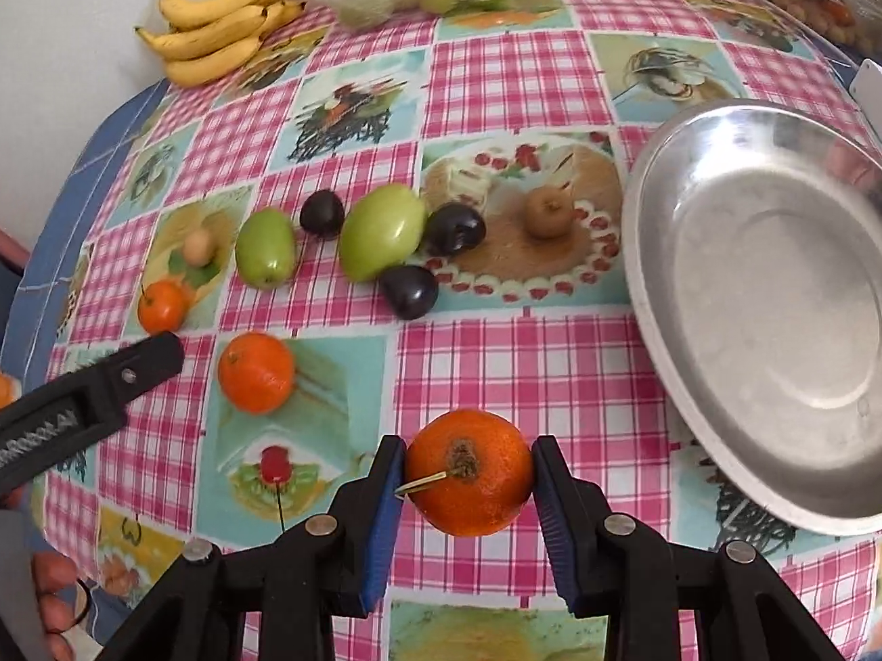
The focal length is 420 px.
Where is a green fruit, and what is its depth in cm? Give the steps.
Pixel: (382, 231)
Endpoints: (341, 265), (418, 197)
Size in the image = √((418 − 341)² + (265 − 197)²) = 103 px
True size ≈ 4.8 cm
Distance = focal length × true size ÷ size in the image = 420 × 4.8 ÷ 103 = 19.6 cm
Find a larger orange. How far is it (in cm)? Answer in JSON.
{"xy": [483, 454], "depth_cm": 10.2}
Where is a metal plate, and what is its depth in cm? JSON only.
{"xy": [795, 295], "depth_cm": 16.1}
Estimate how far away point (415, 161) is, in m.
0.231
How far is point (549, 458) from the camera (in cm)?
10.3
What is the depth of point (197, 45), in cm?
31.4
